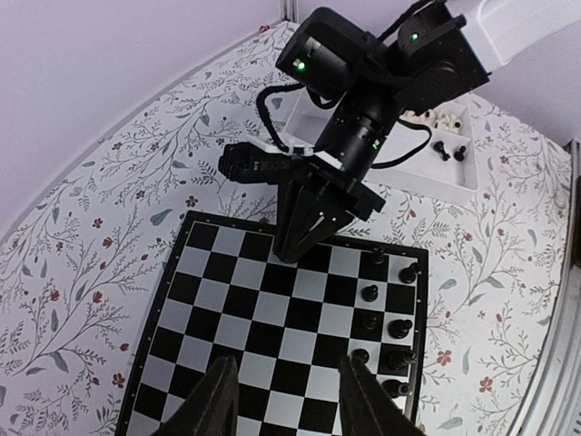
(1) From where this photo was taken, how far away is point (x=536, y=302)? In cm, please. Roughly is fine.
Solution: Its depth is about 29 cm.
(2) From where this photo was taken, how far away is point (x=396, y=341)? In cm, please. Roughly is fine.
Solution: Its depth is about 27 cm.
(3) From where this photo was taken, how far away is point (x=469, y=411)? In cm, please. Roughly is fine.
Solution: Its depth is about 24 cm.
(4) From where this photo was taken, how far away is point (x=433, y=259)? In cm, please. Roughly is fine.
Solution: Its depth is about 33 cm.
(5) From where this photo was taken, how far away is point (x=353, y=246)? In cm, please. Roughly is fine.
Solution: Its depth is about 33 cm.
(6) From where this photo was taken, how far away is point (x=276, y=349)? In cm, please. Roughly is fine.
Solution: Its depth is about 27 cm.
